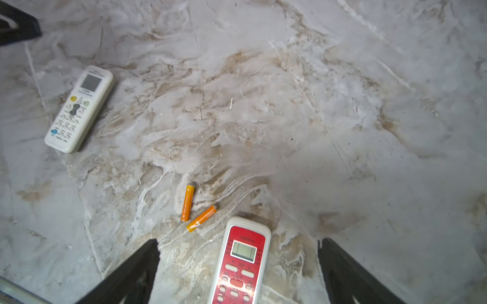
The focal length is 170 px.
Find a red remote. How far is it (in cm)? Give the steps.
Pixel: (242, 263)
Endpoints: (218, 259), (263, 270)
Size in pixels = sqrt((263 - 218)^2 + (270 - 259)^2) = 46 px
Physical size ≈ 5.2 cm
Distance from the camera = focal length * physical size / size in pixels = 170 * 5.2 / 46 = 19.2 cm
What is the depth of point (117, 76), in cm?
29.2
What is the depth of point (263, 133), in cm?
24.2
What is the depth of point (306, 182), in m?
0.221
